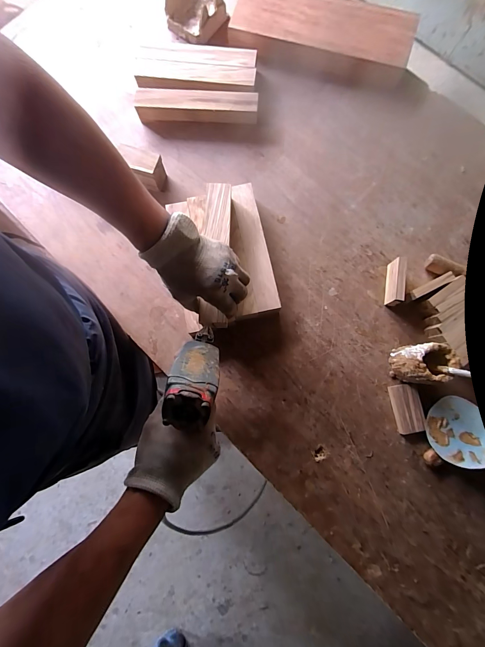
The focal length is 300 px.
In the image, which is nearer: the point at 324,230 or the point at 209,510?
the point at 324,230

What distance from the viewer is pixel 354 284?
1.873 ft

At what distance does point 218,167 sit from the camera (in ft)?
2.04

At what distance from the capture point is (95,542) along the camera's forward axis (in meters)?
0.30

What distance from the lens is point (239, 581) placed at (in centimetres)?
114.5

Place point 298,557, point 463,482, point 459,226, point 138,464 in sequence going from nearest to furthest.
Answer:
point 138,464, point 463,482, point 459,226, point 298,557

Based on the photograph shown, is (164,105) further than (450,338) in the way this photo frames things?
Yes

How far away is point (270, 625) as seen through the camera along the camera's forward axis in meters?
1.13

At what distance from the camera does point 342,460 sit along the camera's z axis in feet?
1.68

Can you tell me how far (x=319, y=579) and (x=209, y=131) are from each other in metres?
1.51

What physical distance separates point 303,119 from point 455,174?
1.093 ft

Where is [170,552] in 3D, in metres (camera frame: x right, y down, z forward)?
(-0.279, 0.893, 1.154)

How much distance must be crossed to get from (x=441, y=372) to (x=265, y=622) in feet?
4.19

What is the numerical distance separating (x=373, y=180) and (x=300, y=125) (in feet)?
0.64

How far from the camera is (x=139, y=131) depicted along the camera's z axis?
64.3 centimetres

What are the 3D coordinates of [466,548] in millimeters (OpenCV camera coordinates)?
(367, 368, 484)

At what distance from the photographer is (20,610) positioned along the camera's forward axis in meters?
0.27

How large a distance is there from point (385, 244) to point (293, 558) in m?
1.21

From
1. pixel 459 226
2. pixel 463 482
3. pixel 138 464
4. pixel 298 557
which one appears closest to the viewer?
pixel 138 464

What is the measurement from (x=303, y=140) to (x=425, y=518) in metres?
0.75

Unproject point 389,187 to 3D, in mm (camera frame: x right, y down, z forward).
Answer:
(300, -277, 605)

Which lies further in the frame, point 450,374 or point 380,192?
point 380,192

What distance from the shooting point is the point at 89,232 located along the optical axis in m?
0.59
